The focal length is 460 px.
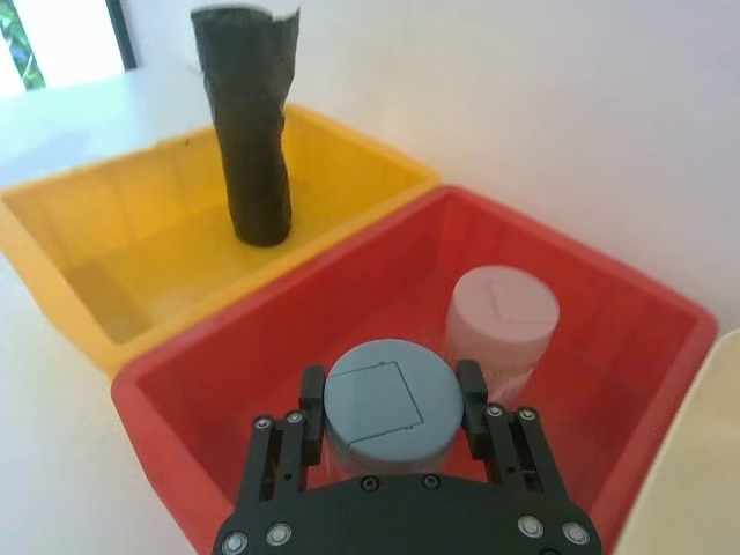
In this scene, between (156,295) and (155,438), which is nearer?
(155,438)

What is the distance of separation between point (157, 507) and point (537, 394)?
214 mm

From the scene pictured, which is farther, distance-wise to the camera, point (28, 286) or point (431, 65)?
point (431, 65)

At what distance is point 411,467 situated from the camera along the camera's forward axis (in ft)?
0.507

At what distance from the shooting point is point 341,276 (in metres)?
0.267

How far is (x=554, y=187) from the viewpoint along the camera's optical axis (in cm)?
34.2

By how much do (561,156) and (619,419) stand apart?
7.14 inches

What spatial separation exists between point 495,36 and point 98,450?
1.166 feet

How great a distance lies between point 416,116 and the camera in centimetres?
39.3

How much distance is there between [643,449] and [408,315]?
167 millimetres

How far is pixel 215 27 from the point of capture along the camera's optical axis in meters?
0.255

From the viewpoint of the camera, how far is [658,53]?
262 millimetres

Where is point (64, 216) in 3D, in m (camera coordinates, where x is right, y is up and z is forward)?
(-0.211, 0.041, 0.312)

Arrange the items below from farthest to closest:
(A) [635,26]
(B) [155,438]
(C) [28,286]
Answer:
(A) [635,26]
(C) [28,286]
(B) [155,438]

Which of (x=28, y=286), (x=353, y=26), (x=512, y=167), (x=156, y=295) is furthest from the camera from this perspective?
(x=353, y=26)

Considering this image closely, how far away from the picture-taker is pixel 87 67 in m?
0.781

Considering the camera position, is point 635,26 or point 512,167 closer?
point 635,26

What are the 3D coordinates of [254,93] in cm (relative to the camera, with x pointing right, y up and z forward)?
(-7.0, 11.1, 27.4)

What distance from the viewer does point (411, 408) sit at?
164 millimetres

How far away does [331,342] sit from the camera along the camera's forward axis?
0.952 ft

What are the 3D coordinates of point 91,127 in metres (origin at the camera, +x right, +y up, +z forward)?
(-0.305, 0.163, 0.495)

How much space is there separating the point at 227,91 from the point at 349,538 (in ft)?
0.839

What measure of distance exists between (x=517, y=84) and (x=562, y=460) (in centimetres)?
24.9
